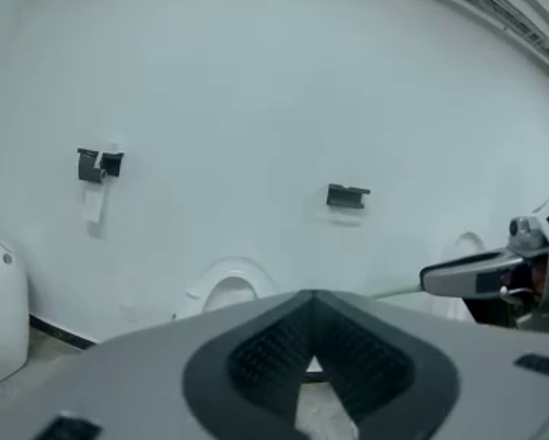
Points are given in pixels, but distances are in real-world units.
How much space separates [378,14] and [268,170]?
111.9 centimetres

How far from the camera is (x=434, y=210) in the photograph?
108.5 cm

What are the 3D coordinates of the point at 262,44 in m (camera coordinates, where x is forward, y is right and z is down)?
(0.905, -0.089, -0.830)

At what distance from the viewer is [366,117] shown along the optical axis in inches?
38.84

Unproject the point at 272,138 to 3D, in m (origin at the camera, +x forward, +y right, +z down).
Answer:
(0.987, -0.014, -0.365)

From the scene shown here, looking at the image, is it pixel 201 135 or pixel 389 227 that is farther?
pixel 389 227

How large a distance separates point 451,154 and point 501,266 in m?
1.283

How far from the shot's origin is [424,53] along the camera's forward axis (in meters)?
0.931

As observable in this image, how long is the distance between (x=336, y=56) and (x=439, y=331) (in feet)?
4.070

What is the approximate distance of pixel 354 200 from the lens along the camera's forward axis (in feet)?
3.315

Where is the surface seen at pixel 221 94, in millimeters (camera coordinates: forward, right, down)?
(943, -258, -558)

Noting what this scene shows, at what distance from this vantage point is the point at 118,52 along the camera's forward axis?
34.52 inches

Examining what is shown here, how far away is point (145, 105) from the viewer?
936mm

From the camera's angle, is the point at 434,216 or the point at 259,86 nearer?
the point at 259,86

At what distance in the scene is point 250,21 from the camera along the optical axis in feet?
2.887

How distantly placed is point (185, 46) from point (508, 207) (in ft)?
7.446

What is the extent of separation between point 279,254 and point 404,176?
2.475ft

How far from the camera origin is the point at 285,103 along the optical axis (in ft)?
3.157

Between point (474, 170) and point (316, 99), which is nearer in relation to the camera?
point (316, 99)

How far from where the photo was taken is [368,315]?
7.8 cm

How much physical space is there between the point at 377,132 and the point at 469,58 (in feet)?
3.298
